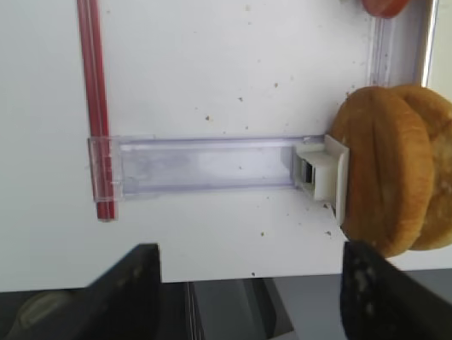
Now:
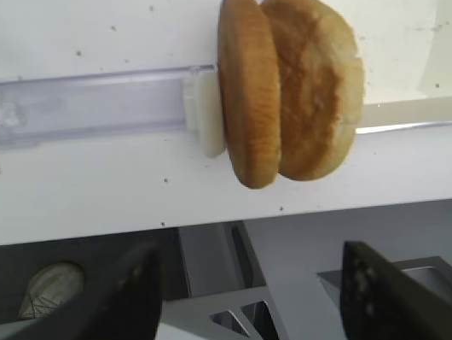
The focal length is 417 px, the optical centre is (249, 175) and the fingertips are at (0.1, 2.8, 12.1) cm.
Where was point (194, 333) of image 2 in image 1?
out of view
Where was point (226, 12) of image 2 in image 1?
[374, 106]
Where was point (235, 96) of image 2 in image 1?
[382, 179]
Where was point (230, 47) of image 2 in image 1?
[382, 137]
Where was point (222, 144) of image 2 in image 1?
[344, 213]
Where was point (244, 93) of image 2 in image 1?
[403, 181]
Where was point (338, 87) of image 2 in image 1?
out of view
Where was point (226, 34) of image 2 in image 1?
[372, 124]
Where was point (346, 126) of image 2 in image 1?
out of view
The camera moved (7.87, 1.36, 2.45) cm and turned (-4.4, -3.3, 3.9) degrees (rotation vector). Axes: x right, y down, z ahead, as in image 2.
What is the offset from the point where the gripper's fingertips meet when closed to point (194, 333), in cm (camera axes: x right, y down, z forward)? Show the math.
Same point in image 1: out of view, so can't triangulate
Estimated depth ≈ 28.9 cm
Right of the camera = (x - centre x) * depth / focal length = (194 - 249) * 28.9 / 417 = -3.8 cm
Down from the camera = (y - centre y) * depth / focal length = (333 - 175) * 28.9 / 417 = 11.0 cm
Offset = (right, down, depth) - fingertips = (-3.8, 11.0, 28.9) - (0.1, 2.8, 12.1) = (-3.9, 8.2, 16.8) cm
Would the fingertips close on that exact spot? no
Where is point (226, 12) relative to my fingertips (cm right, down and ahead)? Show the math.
Same point in image 1: (374, 106)
Lens distortion: small
Without the rotation = (374, 106) rotated by (4.4, 3.3, -3.9) degrees = (397, 61)
Parallax in x = 397 - 226 = 171 px
Pixels from centre = 397 - 249 = 148 px
Depth = (focal length * move right - pixels from centre * move ahead) / parallax = (417 * 7.87 - 148 * 2.45) / 171 = (3281.79 - 362.6) / 171 = 2919.19 / 171 = 17.1 cm
Right of the camera = (x - centre x) * depth / focal length = (226 - 249) * 17.1 / 417 = -0.9 cm
Down from the camera = (y - centre y) * depth / focal length = (12 - 175) * 17.1 / 417 = -6.7 cm
Offset = (right, down, depth) - fingertips = (-0.9, -6.7, 17.1) - (0.1, 2.8, 12.1) = (-1.0, -9.5, 5.0) cm
Would the fingertips close on that exact spot? no
